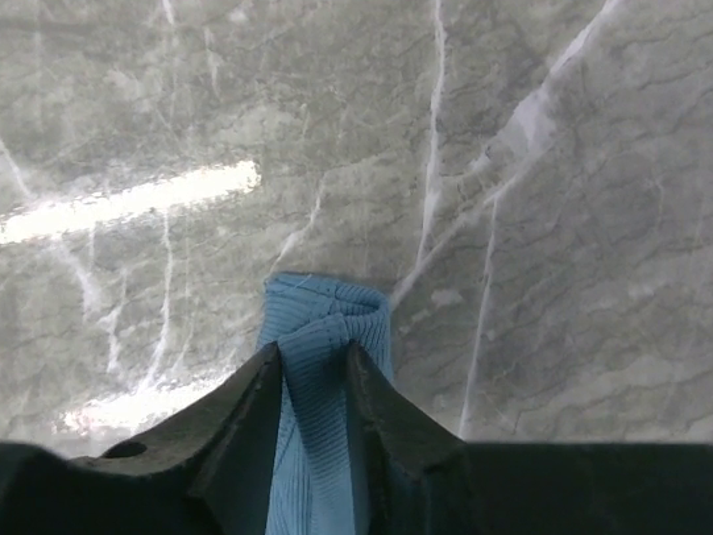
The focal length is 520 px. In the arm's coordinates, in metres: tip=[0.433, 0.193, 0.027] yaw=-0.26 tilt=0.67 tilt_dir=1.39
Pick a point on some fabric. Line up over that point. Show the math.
Fabric: pixel (315, 315)
Where the gripper would land: (312, 357)
Offset right in the image ≈ 0.001 m
Offset up in the image ≈ 0.012 m
Image right, in the arm's axes = (cos(yaw), sin(yaw)) = (cos(-0.26), sin(-0.26)) = (0.966, -0.257)
Image up, in the arm's axes = (-sin(yaw), cos(yaw)) = (0.257, 0.966)
Move = offset right × image right + offset up × image up = 0.001 × (0.966, -0.257) + 0.012 × (0.257, 0.966) = (0.004, 0.011) m
Target = tip + move = (0.433, 0.193) + (0.004, 0.011) = (0.437, 0.204) m
Length of the move = √(0.004² + 0.011²) = 0.012 m
Lined up before moving (within 0.02 m)? 0.012 < 0.02, so yes
